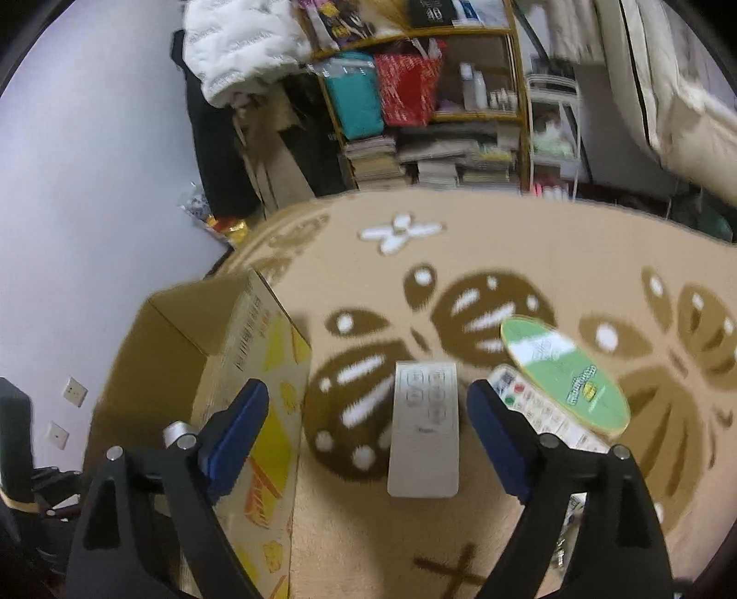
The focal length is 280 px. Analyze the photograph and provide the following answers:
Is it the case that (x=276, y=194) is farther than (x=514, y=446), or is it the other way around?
(x=276, y=194)

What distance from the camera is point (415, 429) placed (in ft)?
0.613

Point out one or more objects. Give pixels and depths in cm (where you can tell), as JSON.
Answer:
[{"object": "grey remote control", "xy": [426, 429], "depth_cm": 18.5}, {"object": "green round tin", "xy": [567, 373], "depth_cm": 18.1}, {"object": "cluttered bookshelf", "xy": [438, 106]}]

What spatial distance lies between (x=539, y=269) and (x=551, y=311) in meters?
0.058

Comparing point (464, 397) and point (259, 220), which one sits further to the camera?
point (259, 220)

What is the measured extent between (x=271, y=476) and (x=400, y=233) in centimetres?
30.5

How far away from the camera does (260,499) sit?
13.8cm

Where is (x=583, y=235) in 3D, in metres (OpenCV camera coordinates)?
(0.278, -0.091, 0.283)

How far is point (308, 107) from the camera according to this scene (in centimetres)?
93.6

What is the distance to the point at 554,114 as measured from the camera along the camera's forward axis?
722 mm

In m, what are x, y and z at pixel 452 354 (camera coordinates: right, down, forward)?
(0.071, 0.041, 0.231)

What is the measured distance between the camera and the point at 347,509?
167 mm

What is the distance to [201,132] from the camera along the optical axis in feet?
2.410

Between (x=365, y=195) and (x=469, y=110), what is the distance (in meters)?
0.679

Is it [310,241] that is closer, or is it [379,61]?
[310,241]

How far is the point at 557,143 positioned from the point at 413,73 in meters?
0.540

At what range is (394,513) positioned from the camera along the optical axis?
0.159 metres

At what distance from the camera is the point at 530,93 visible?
600mm
